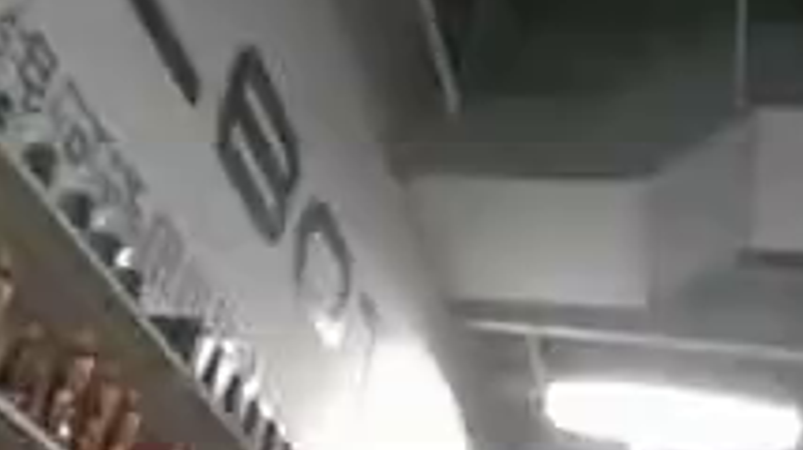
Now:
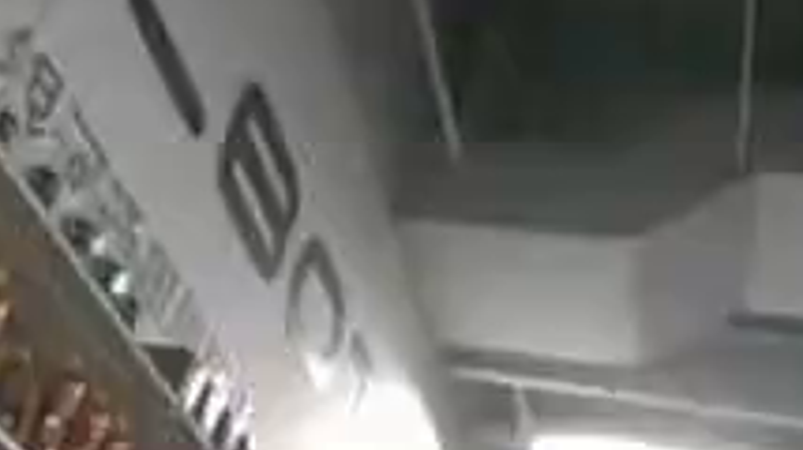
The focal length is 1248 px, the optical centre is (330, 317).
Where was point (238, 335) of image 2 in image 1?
[245, 300]
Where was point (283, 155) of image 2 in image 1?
[281, 118]
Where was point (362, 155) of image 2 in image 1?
[360, 113]
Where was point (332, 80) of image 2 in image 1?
[326, 40]
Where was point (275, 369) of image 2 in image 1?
[285, 331]
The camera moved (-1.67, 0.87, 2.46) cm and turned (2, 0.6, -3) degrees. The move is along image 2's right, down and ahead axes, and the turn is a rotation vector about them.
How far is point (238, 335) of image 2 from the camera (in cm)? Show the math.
Same point in image 1: (245, 300)
Lens distortion: small
With the camera's turn undone = (245, 300) rotated by (-2, -0.6, 3) degrees = (232, 339)
Disparity in x = 232 - 238 = -6 px, too small to triangulate
Depth by eye: about 381.1 cm
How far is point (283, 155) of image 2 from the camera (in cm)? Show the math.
Same point in image 1: (281, 118)
Lens distortion: small
With the camera's turn undone = (281, 118) rotated by (-2, -0.6, 3) degrees = (277, 160)
Disparity in x = 277 - 283 = -6 px, too small to triangulate
Depth by eye: about 397.8 cm
